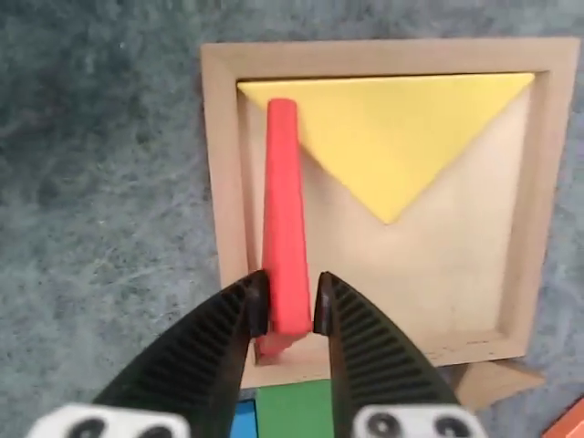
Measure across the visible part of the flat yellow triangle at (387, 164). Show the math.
Actual size ≈ 5.0 cm
Edge pixels: (385, 78), (390, 222)
Apparent size = √((390 - 385)² + (222 - 78)²) = 144 px
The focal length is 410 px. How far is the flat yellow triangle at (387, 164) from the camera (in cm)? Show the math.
Distance from the camera = focal length · actual size / apparent size = 410 · 5.0 / 144 = 14.2 cm
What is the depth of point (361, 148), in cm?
14.3
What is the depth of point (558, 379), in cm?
19.8
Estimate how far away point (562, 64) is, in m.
0.15
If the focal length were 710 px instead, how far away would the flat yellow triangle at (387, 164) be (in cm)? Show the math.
Distance from the camera = focal length · actual size / apparent size = 710 · 5.0 / 144 = 24.7 cm
